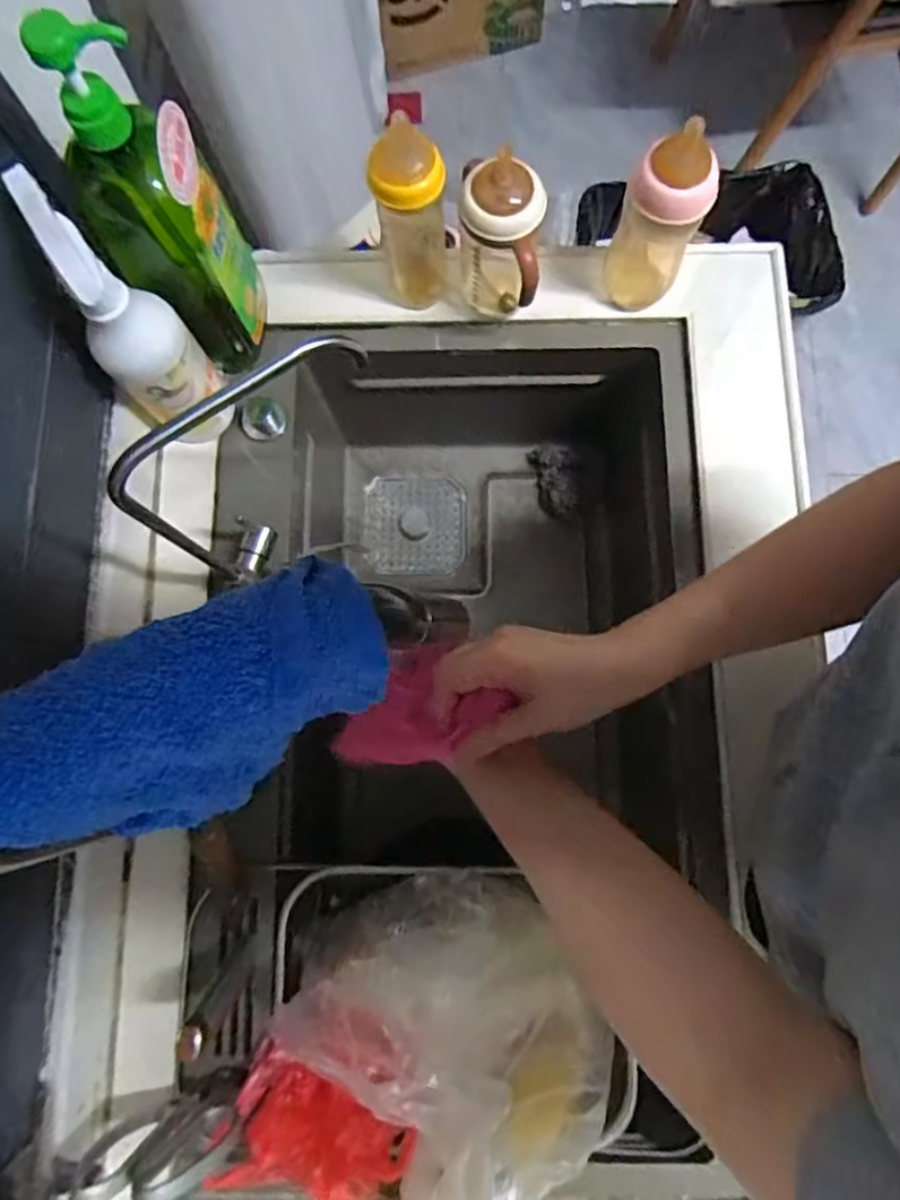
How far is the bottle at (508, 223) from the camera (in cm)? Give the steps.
Edges: (502, 150), (502, 316)
Real size ≈ 14.5 cm
Size in the image = 316 - 150 = 166 px
Focal length ≈ 660 px
Distance = focal length · real size / size in the image = 660 · 14.5 / 166 = 57.7 cm
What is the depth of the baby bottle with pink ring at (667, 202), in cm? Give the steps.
Edges: (704, 121), (611, 304)
Real size ≈ 17.2 cm
Size in the image = √((704 - 611)² + (304 - 121)²) = 205 px
Distance = focal length · real size / size in the image = 660 · 17.2 / 205 = 55.4 cm
